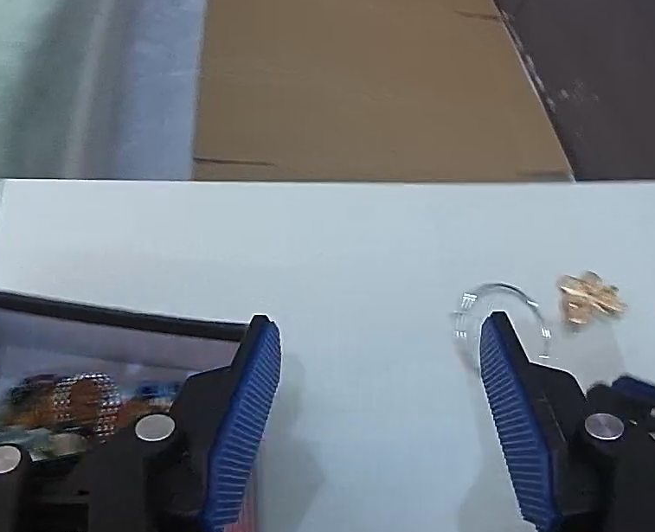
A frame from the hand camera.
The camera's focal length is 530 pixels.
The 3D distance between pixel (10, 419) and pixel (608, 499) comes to 0.178 m.
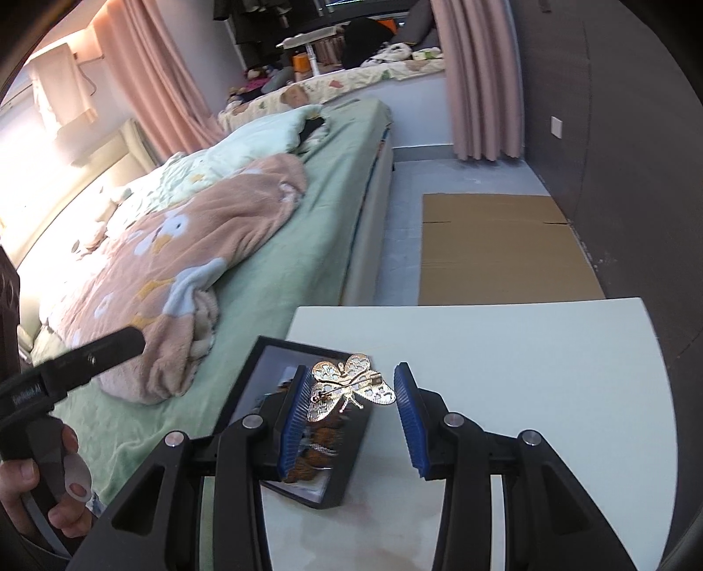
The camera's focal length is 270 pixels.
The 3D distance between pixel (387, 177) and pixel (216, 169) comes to 0.711 m.
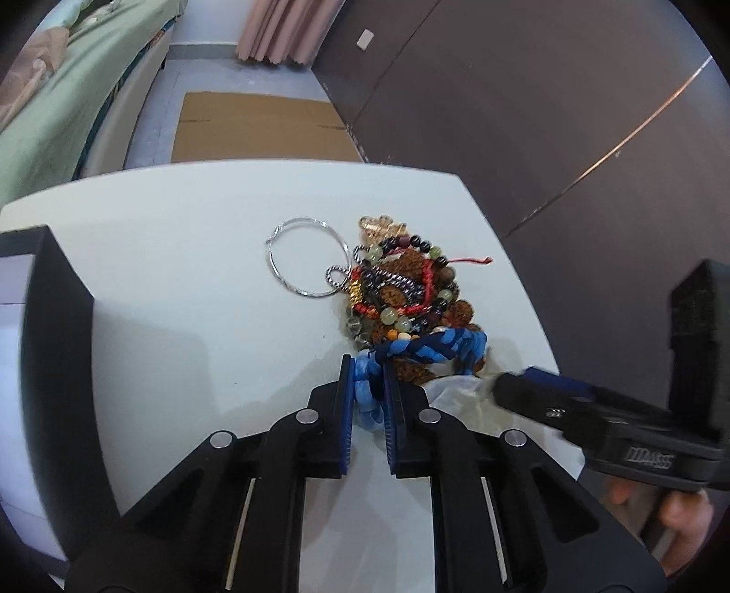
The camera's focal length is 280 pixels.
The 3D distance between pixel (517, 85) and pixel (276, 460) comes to 0.786 m.
